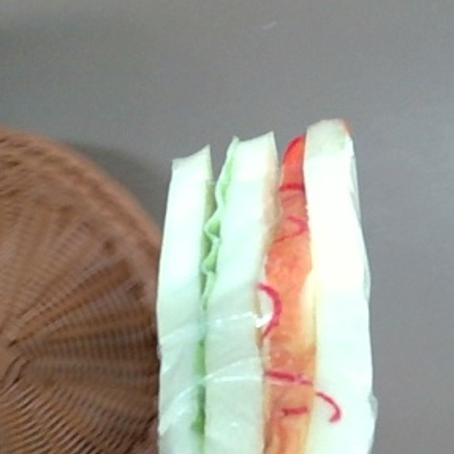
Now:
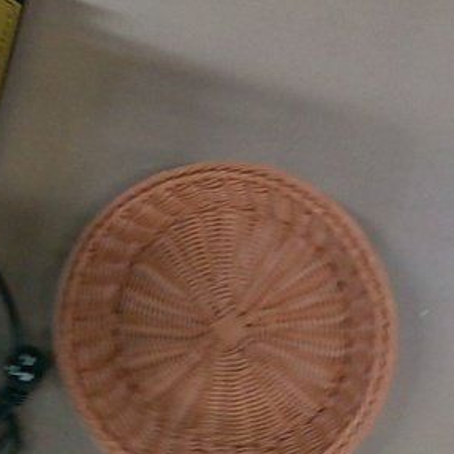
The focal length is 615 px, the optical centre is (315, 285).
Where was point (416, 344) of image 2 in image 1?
hidden
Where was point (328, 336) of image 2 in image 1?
[118, 317]
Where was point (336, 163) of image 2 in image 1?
[47, 95]
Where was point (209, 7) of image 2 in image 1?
out of view
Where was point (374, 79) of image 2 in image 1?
out of view
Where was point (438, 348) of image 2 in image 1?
hidden
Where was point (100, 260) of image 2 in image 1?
out of view
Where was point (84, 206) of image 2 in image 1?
out of view
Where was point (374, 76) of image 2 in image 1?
out of view
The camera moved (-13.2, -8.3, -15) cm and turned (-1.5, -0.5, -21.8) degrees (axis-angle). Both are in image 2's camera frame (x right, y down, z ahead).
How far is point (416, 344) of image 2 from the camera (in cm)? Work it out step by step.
Match in image 1: hidden, so can't triangulate
Depth ≈ 56.1 cm
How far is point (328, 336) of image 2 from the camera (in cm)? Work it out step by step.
Match in image 1: (118, 317)
Lens distortion: small
Corrected for the turn = (118, 317) rotated by (1.5, 0.5, 21.8) degrees = (129, 227)
Shift in x = 129 − 328 = -199 px
Pixels from centre = 129 − 315 = -186 px
Depth = (focal length × move right − pixels from centre × move ahead) / shift = (615 × (-13.2) − (-186) × (-15)) / (-199) = (-8118 − 2790) / (-199) = -10908 / (-199) = 54.8 cm
